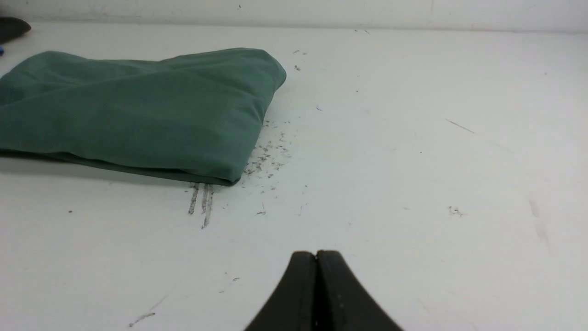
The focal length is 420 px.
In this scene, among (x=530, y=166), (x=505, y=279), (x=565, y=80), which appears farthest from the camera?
(x=565, y=80)

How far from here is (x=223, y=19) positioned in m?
0.784

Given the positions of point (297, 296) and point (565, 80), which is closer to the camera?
point (297, 296)

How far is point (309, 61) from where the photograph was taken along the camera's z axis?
25.06 inches

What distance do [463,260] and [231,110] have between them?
248 millimetres

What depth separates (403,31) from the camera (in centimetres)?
75.1

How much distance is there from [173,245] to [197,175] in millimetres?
83

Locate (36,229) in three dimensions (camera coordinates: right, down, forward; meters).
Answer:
(-0.215, 0.046, 0.338)

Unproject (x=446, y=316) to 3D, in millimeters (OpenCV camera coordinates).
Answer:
(94, 94, 274)

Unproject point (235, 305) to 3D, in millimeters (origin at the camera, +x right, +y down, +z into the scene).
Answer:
(-45, 89, 280)

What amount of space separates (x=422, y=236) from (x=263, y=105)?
0.720 ft

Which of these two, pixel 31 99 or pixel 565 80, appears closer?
pixel 31 99

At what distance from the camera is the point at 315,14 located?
76.6cm

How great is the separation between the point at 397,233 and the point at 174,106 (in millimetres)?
239

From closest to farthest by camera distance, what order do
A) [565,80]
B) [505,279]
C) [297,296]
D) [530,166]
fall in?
[297,296] < [505,279] < [530,166] < [565,80]

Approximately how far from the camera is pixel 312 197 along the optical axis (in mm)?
372

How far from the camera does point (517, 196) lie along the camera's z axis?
374 millimetres

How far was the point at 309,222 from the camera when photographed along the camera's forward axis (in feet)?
1.134

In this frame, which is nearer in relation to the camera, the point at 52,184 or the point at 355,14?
the point at 52,184

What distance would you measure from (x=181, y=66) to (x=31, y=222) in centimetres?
23.1

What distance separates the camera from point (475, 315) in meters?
0.275

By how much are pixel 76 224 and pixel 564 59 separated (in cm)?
69.8

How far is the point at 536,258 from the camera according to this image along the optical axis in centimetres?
31.5
